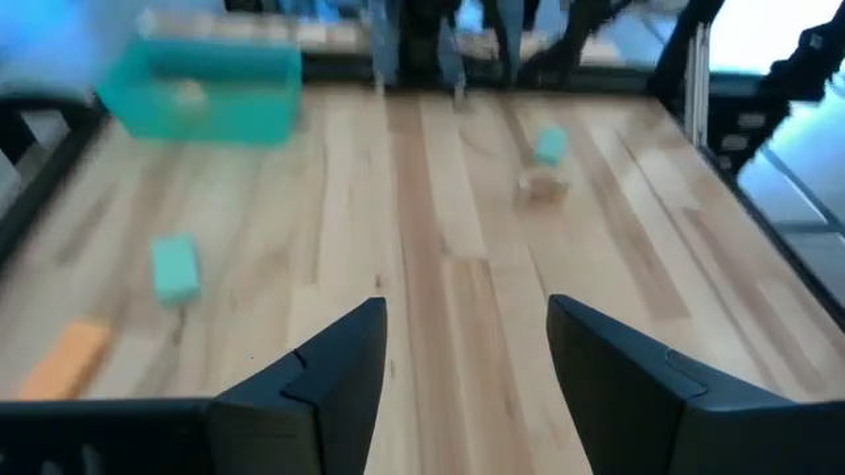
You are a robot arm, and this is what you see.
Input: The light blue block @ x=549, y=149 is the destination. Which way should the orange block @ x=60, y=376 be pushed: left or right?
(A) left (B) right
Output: B
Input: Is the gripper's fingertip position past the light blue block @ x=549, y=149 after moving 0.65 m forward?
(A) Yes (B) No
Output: A
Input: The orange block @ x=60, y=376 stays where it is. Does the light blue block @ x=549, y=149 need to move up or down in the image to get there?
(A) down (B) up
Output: A
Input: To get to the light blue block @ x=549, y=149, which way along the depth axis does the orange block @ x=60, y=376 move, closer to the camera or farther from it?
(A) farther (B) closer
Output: A
